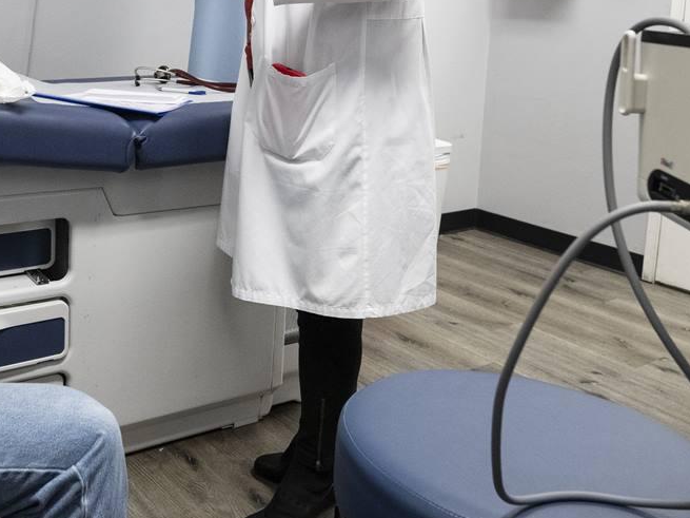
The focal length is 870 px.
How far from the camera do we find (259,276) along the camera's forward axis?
5.27 ft

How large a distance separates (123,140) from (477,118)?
2807mm

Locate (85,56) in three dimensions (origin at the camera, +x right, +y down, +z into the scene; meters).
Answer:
(-0.84, -0.65, 2.68)

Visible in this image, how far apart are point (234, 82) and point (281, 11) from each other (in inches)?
35.0

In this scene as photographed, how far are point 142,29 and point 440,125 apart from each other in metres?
1.63

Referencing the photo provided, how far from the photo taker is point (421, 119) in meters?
1.60

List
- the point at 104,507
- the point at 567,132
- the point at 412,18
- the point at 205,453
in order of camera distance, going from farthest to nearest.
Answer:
the point at 567,132 → the point at 205,453 → the point at 412,18 → the point at 104,507

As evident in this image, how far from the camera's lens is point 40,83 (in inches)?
79.9

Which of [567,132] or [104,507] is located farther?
[567,132]

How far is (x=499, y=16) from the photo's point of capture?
4006 mm

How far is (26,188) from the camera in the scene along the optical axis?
152 cm

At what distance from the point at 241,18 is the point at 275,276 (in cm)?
108

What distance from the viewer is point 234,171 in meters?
1.66

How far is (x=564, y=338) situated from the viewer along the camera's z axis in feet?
9.62

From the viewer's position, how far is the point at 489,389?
1161 mm

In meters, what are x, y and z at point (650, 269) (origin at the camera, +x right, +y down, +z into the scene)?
(1.15, 0.02, 3.71)

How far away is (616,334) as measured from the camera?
9.87ft

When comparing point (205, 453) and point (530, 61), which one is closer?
point (205, 453)

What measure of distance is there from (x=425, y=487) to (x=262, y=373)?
113cm

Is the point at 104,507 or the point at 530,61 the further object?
the point at 530,61

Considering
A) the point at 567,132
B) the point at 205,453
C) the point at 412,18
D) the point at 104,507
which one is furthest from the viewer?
the point at 567,132

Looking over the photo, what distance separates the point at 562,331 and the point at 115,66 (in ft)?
5.48

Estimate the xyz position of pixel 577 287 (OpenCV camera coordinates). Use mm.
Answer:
(831, 86, 3495)
